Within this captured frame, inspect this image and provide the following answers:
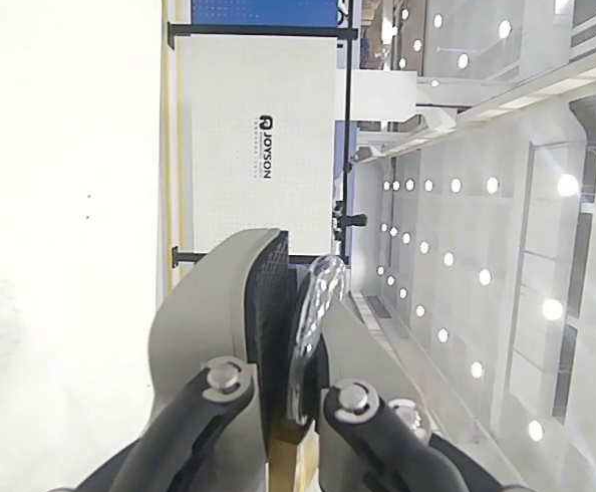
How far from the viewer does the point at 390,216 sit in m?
12.230

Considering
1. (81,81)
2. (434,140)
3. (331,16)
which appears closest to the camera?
(81,81)

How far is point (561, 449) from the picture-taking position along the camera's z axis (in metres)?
7.736

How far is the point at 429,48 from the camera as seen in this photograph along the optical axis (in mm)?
11715

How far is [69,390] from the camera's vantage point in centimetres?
39.9

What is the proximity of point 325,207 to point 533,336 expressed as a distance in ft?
23.738

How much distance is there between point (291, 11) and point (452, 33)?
30.144 ft

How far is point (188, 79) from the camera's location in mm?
3181

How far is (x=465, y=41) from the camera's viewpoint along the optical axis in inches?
413.45

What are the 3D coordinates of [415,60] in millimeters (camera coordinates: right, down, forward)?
(2876, -4501, 11931)

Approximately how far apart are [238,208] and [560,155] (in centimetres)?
799.6

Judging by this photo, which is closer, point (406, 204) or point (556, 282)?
point (556, 282)

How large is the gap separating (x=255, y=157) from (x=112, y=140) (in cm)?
283.4

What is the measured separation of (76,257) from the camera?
1.368ft

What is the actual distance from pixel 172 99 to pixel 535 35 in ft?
26.039

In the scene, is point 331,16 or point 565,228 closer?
point 331,16

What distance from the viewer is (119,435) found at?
21.33 inches

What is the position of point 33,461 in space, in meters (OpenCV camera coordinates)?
(-0.199, 0.161, 0.344)

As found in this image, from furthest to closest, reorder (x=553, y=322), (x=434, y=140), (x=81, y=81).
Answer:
(x=434, y=140), (x=553, y=322), (x=81, y=81)

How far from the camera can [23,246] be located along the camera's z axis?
328 mm

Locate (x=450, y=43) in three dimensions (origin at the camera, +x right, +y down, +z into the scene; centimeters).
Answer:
(342.1, -454.0, 1099.5)

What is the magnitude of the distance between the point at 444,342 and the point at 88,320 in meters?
11.011

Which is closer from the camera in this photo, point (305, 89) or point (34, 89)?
point (34, 89)
